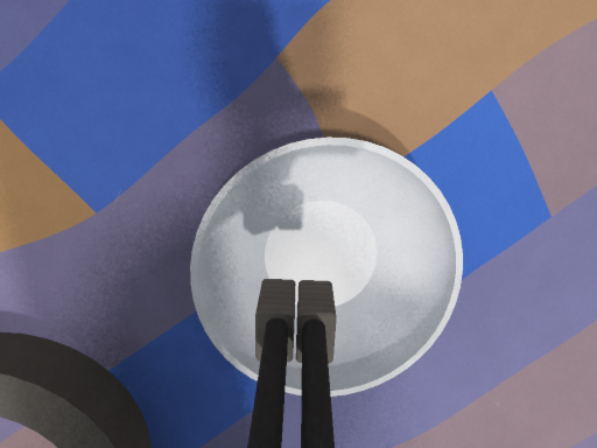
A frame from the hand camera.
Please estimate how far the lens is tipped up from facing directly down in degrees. 14
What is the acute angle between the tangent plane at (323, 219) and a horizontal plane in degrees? 0
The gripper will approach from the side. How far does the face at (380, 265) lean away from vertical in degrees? 64
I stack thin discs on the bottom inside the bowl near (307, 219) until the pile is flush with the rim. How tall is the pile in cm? 2.2
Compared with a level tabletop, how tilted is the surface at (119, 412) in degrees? 90
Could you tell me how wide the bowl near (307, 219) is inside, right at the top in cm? 8.5
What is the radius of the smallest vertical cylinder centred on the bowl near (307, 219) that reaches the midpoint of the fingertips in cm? 1.2
